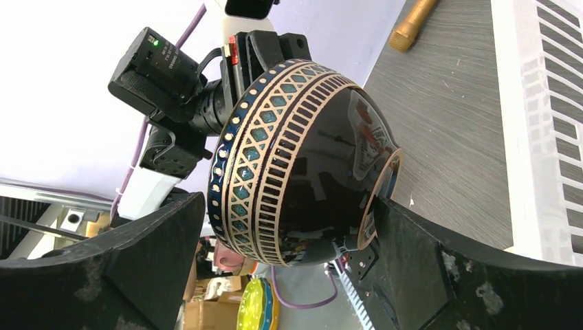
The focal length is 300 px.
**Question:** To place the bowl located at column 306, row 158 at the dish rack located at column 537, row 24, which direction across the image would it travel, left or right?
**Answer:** right

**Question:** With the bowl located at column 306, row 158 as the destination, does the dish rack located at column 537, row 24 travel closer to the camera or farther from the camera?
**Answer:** closer

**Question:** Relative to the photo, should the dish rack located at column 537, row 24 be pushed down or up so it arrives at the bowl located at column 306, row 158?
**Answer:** down

